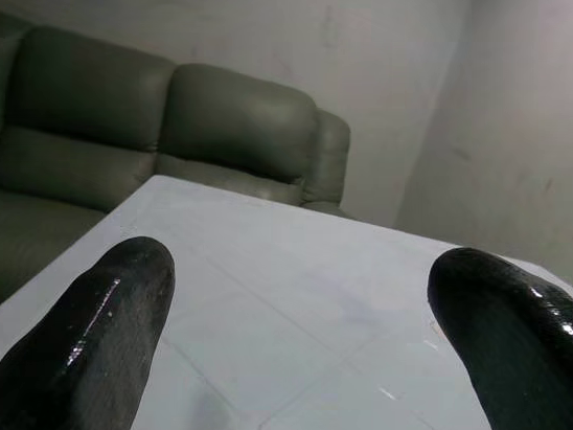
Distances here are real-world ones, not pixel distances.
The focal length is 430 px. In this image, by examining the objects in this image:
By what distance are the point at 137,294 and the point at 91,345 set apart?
0.66 inches

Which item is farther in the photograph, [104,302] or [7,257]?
[7,257]

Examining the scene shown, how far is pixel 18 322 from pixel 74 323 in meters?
0.241

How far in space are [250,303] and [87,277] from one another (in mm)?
308

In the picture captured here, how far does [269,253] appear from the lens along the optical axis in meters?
0.514

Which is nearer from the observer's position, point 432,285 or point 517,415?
point 517,415

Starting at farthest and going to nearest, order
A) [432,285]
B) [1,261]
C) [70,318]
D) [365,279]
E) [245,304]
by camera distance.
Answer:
[1,261], [365,279], [245,304], [432,285], [70,318]

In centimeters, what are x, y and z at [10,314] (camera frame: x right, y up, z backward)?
(-17.6, -6.3, -26.4)

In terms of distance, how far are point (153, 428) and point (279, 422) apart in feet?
0.237

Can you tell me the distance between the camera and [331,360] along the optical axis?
1.063 ft

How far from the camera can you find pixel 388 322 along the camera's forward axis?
418mm

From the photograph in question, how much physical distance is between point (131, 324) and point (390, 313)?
15.79 inches

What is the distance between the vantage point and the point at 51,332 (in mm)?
62

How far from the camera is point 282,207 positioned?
75.1cm

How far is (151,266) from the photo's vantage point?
88 mm

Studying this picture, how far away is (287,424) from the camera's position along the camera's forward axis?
243mm

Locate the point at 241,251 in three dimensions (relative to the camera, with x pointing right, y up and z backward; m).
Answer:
(-0.052, -0.043, -0.496)

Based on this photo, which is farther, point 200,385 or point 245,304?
point 245,304

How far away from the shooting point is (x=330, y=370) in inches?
12.18

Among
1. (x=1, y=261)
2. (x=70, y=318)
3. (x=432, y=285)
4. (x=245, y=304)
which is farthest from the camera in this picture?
(x=1, y=261)

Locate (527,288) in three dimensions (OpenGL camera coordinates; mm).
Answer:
(43, -13, -75)

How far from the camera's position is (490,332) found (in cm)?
8.0

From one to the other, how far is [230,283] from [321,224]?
1.098ft
